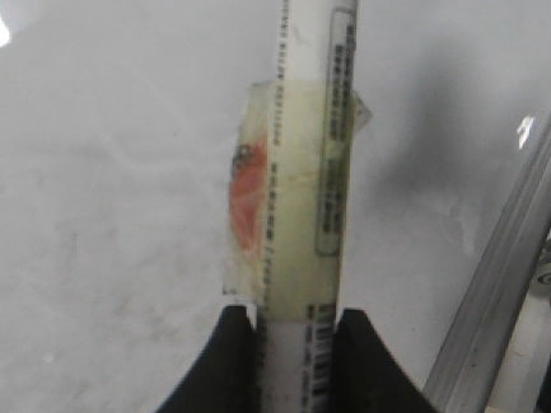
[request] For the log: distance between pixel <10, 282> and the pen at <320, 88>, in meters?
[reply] 0.097 meters
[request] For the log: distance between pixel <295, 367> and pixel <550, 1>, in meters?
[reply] 0.334 meters
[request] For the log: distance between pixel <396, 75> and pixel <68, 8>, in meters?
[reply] 0.136 meters
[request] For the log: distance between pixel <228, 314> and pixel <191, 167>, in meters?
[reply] 0.087 meters
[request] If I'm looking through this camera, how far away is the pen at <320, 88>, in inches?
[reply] 3.9 inches
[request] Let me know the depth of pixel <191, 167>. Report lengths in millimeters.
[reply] 190 millimeters
